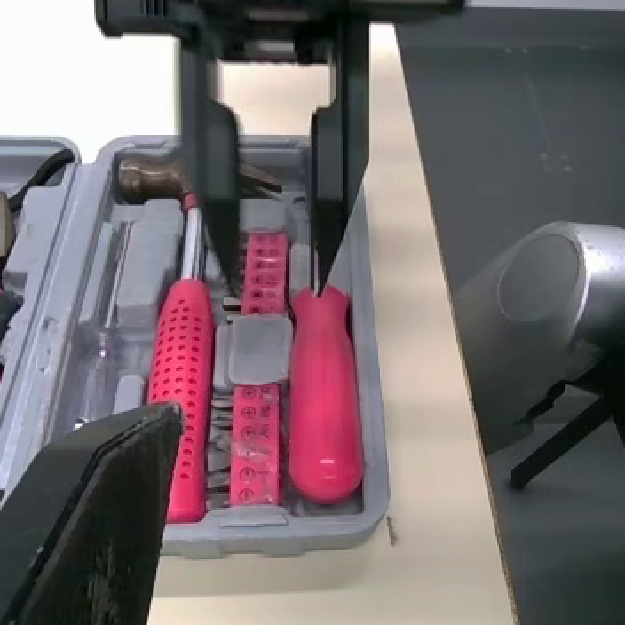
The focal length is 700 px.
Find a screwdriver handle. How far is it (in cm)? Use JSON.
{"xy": [324, 466], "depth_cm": 22.1}
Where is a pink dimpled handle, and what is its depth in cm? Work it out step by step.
Pixel: (178, 377)
Edges: (147, 399), (208, 402)
Apparent size = √((208 − 147)² + (402 − 399)²) = 61 px
True size ≈ 2.1 cm
Distance from the camera = focal length × true size / apparent size = 700 × 2.1 / 61 = 24.1 cm
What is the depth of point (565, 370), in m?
0.390
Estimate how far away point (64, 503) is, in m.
0.066
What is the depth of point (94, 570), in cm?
6.8
